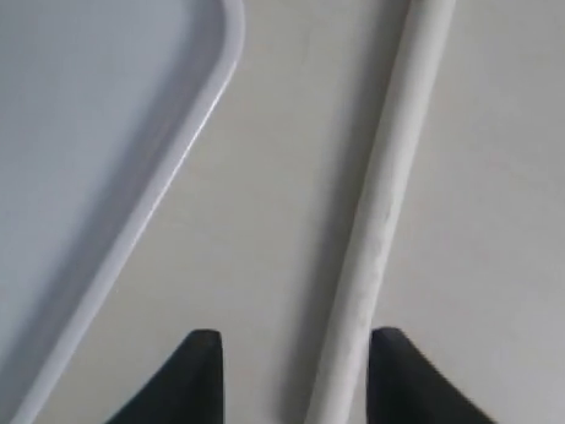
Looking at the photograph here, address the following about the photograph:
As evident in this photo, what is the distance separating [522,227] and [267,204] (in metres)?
0.090

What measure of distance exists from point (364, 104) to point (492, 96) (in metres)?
0.044

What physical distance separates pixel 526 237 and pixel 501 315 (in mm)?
29

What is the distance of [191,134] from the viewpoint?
0.666 feet

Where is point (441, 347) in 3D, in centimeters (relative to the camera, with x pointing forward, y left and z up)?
(21.6, -5.7, -4.8)

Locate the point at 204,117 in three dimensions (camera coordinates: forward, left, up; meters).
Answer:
(0.202, 0.026, 0.032)

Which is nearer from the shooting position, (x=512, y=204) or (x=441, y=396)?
(x=441, y=396)

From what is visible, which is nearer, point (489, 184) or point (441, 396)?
point (441, 396)

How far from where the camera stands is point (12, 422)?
210 millimetres

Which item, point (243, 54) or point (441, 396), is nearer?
point (441, 396)

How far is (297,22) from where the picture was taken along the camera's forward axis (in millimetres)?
200

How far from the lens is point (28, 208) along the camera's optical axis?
0.674 feet

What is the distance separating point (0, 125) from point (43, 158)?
0.056 ft

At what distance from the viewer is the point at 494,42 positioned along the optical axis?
0.203m

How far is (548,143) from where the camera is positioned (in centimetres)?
20.8

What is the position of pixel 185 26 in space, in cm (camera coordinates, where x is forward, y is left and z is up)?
(19.9, 3.2, 6.1)

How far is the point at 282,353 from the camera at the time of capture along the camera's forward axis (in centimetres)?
21.4

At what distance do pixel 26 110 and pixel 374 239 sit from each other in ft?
0.408

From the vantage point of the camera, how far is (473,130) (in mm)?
207

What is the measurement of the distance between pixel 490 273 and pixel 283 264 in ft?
0.240

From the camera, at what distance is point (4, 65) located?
0.200m
